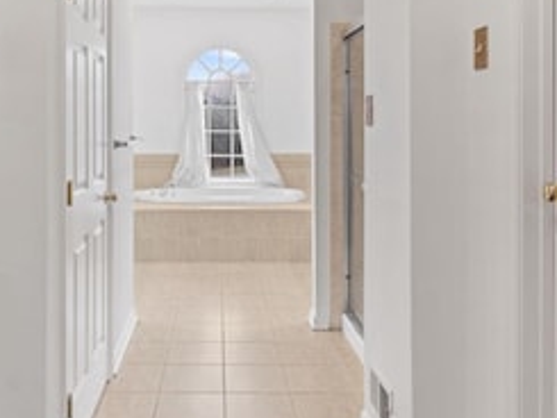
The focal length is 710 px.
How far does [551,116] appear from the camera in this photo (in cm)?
178

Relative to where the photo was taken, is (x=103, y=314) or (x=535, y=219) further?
(x=103, y=314)

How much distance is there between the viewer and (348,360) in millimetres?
3651

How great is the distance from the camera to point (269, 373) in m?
3.40

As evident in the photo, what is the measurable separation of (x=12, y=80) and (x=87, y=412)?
1.33 meters

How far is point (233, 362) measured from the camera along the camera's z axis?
11.6 ft

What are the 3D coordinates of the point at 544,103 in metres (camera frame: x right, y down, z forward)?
(0.64, -0.26, 1.77)

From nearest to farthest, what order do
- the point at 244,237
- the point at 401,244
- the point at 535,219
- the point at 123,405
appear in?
1. the point at 535,219
2. the point at 401,244
3. the point at 123,405
4. the point at 244,237

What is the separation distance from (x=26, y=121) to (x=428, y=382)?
1386mm

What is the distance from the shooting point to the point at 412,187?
2110mm

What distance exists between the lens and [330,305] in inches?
163

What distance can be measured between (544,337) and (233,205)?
4489mm

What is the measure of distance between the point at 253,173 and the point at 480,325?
571 cm

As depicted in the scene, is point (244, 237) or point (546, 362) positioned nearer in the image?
point (546, 362)

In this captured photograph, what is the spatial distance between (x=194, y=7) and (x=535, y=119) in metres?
6.29

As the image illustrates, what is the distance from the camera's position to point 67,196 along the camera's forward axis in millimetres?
2195

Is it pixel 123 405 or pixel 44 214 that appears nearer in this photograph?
pixel 44 214

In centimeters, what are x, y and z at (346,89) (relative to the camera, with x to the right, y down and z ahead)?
(38, -69, 405)

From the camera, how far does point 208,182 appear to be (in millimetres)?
7605

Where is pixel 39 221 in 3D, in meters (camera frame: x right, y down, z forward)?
(-0.69, 0.03, 2.01)

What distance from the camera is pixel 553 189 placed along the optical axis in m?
1.76

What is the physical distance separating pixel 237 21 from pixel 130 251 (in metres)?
4.53

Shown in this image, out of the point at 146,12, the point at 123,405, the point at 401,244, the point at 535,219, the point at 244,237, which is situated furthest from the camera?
the point at 146,12
